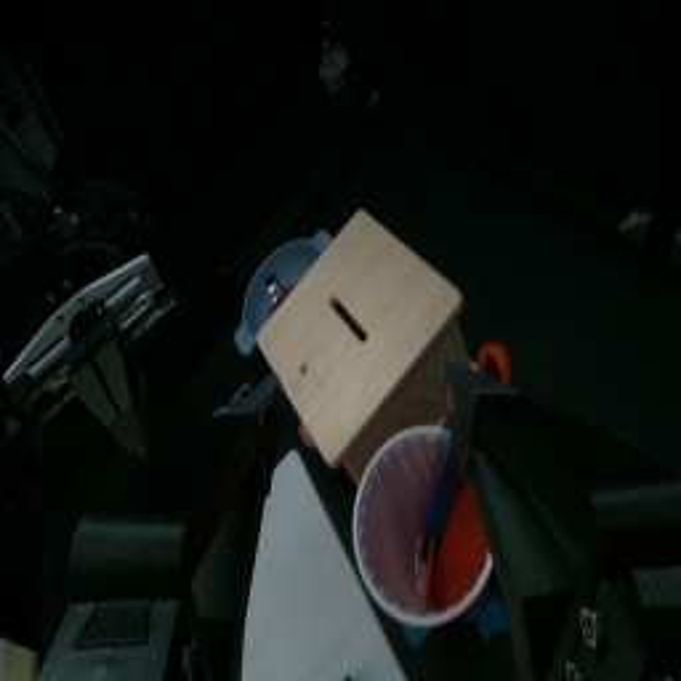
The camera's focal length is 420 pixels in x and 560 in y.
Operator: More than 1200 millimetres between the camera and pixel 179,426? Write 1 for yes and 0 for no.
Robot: 0
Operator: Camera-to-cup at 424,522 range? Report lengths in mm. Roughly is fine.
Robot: 358 millimetres
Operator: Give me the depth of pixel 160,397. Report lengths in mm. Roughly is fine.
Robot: 637 millimetres
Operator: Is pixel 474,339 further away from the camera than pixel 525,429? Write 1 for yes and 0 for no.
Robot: 1
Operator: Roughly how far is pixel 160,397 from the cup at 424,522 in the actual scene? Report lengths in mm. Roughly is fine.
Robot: 447 millimetres
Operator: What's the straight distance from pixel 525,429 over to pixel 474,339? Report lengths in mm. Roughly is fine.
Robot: 364 millimetres
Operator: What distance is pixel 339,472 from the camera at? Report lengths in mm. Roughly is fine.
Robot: 452 millimetres
